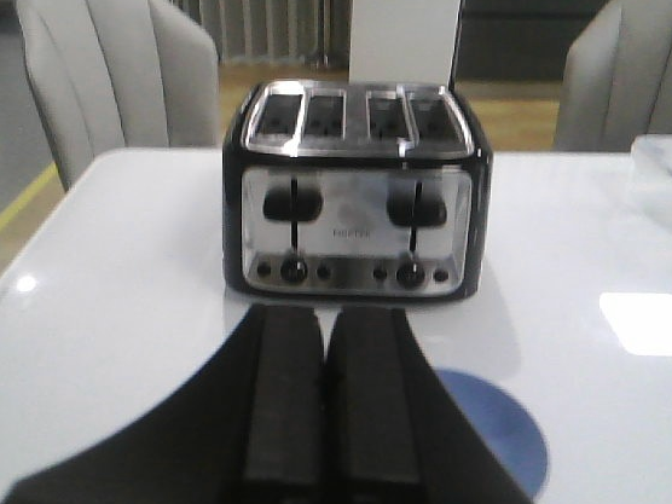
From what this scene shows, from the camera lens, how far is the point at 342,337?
104 millimetres

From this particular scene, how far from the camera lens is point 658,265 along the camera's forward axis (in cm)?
69.9

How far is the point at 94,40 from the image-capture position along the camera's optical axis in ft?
4.700

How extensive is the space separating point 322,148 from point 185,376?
0.238 meters

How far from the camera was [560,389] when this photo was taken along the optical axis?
53.5 cm

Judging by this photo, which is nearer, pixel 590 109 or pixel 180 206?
pixel 180 206

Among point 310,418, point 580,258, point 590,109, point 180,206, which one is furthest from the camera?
point 590,109

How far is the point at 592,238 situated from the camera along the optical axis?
0.744 m

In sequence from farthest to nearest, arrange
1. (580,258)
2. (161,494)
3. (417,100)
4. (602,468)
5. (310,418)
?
(580,258)
(417,100)
(602,468)
(310,418)
(161,494)

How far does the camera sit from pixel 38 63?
1291 millimetres

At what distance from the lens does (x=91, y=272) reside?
2.162 ft

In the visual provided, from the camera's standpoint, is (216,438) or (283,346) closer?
(216,438)

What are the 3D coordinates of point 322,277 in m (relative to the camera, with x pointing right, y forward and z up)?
(-0.014, 0.586, -0.025)

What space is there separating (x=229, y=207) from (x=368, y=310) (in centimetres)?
45.4

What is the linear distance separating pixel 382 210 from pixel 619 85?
1369mm

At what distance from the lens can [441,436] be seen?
80 millimetres

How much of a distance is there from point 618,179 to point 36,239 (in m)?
0.800

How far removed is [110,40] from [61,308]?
3.524 feet

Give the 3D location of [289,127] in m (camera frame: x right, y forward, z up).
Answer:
(-0.047, 0.585, 0.124)

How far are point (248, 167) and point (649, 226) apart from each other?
0.542 m

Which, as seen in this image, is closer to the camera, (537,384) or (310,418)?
(310,418)

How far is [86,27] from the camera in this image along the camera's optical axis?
4.631ft

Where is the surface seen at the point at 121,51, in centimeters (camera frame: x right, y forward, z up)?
(-54.4, 147.6, 50.9)
